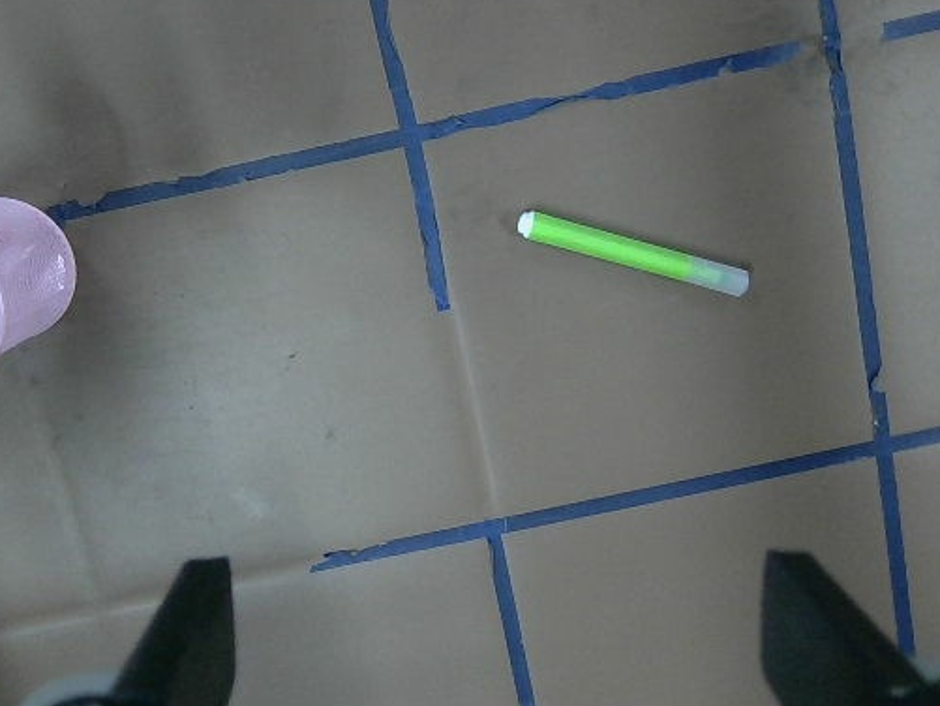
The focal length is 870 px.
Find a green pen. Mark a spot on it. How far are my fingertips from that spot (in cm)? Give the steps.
Where the fingertips would meet: pixel (494, 579), depth ~ 16.0 cm
Green pen: pixel (567, 235), depth ~ 48.4 cm
Forward = object depth - fingertip depth = 48.4 - 16.0 = 32.4 cm
Right of the fingertips ~ 6.3 cm
Down from the fingertips ~ -7.0 cm
Distance = sqrt(forward**2 + right**2 + down**2) = sqrt(32.4**2 + 6.3**2 + (-7.0)**2) = 33.7 cm
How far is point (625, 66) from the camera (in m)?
0.480
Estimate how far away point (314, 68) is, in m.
0.479
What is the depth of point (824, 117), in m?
0.486
